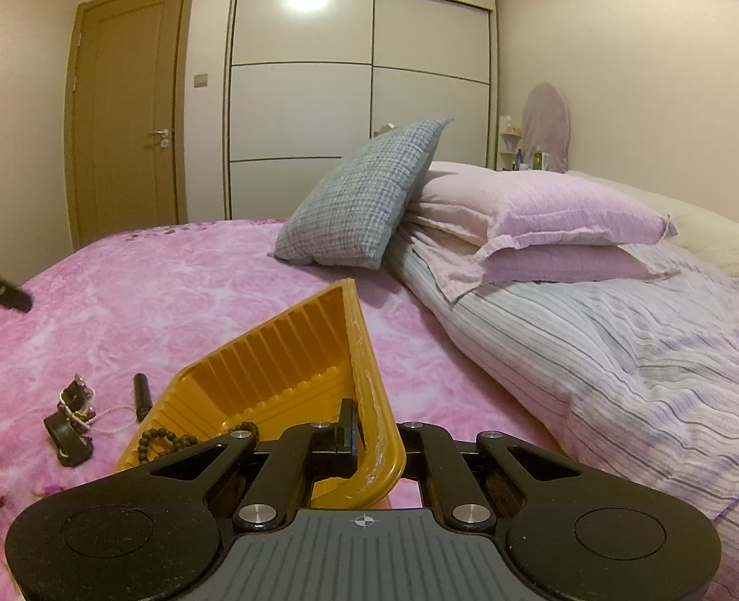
How far is pixel (520, 67) located from the wardrobe at pixel (359, 105)? Report lengths in centimetres. About 109.8 cm.
How distant is the yellow ribbed tray at pixel (286, 368) from the grey pillow at pixel (359, 198)? Report lengths in centimetres. About 42.3 cm.
Distance of the small black tube at pixel (141, 396) from the lens? Report lengths in centimetres. About 33.0 cm.
Say how far the striped quilt at pixel (608, 364) is from the pink blanket at pixel (169, 301). Report lengths in centimetres. About 68.3 cm.
Compute the depth of the striped quilt at pixel (608, 364) in camera coordinates. Report lengths in centimetres. About 25.7 cm.
Let me know whether the wardrobe at pixel (359, 105) is farther from the camera than 500 cm. No.
Find the distance between pixel (520, 67) and the camera. Report lengths in centimetres. About 186.8 cm.
How much distance separates the camera from pixel (93, 367)? Report lengths in centimetres. About 39.1 cm.
